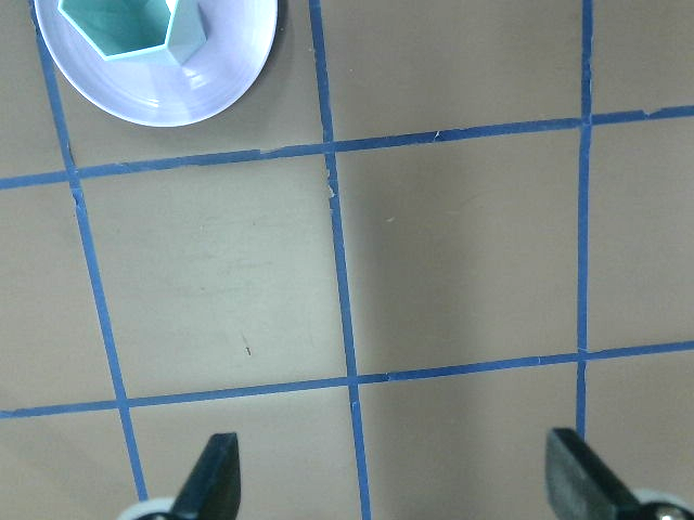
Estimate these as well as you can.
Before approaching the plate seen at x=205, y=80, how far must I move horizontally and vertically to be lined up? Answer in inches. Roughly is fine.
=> left 6, up 7
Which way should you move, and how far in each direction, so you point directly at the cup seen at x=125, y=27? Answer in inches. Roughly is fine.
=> left 8, up 9
